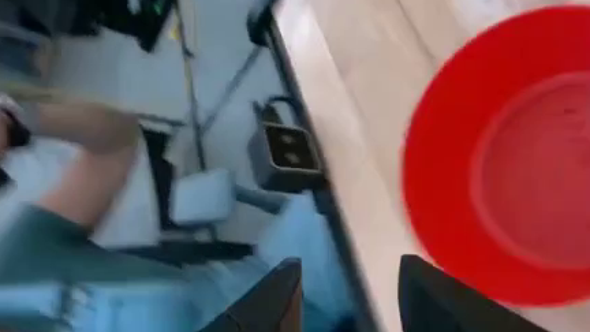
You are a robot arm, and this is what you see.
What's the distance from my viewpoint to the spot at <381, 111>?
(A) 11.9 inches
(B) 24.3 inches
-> A
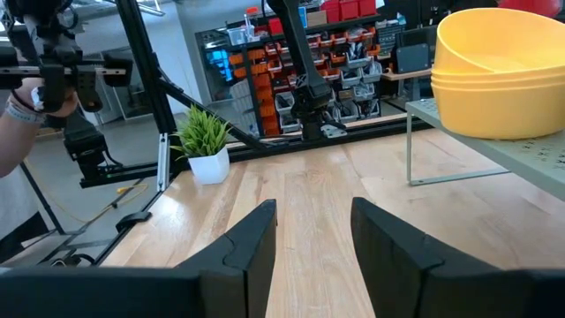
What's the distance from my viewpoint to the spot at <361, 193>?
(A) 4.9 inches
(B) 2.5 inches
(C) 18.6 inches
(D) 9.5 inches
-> C
